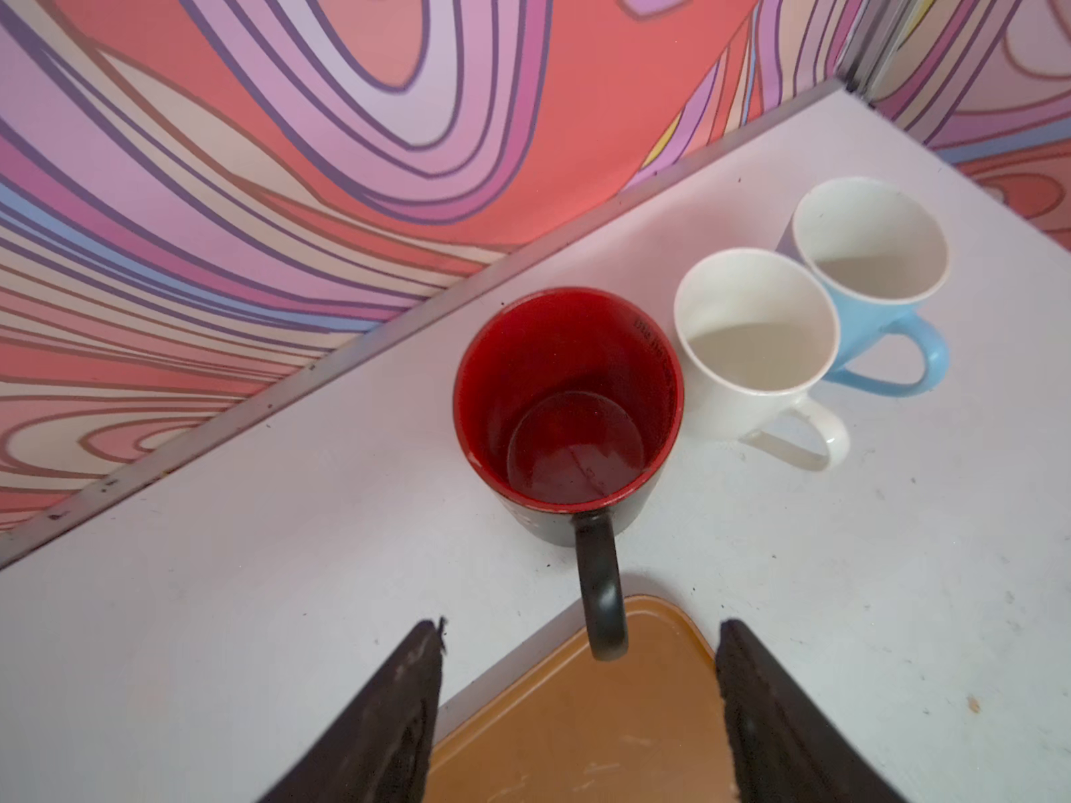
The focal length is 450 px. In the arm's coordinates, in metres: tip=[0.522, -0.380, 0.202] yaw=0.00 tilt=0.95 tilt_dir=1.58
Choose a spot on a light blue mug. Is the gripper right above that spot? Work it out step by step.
Light blue mug: at (865, 330)
Where the gripper would land: (579, 651)
Error right in the picture ≈ 0.158 m
Error up in the picture ≈ 0.145 m
Picture right, in the arm's axes = (cos(yaw), sin(yaw)) = (cos(0.00), sin(0.00)) = (1.000, 0.000)
Picture up, in the arm's axes = (-sin(yaw), cos(yaw)) = (0.000, 1.000)
Move = error right × picture right + error up × picture up = 0.158 × (1.000, 0.000) + 0.145 × (0.000, 1.000) = (0.158, 0.145) m
Goal = tip + move = (0.522, -0.380) + (0.158, 0.145) = (0.680, -0.235) m
Length of the move = √(0.158² + 0.145²) = 0.214 m
Lined up (within 0.02 m)? 0.214 ≥ 0.02, so no
